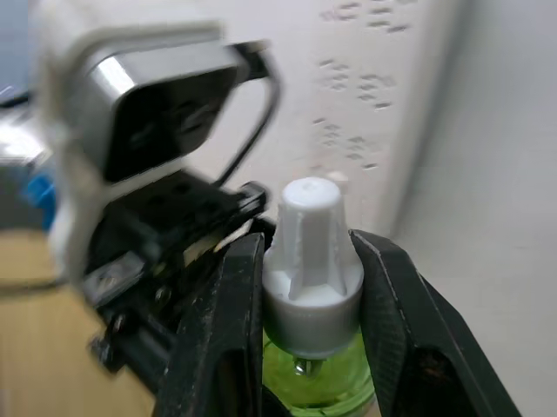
Query: Compute the depth of the small white cap near [312, 268] in camera coordinates. Give it in inches. Tell me briefly.
Result: Approximately 3.0 in.
Query: How long would the small white cap near [312, 268] be if I held it up to a ruler? Give it in inches. Tell me briefly.
Result: 1.7 in.
Query: Jaw opening for the small white cap near [312, 268]? Give it in inches. Tell me briefly.
Result: Somewhere near 0.9 in.
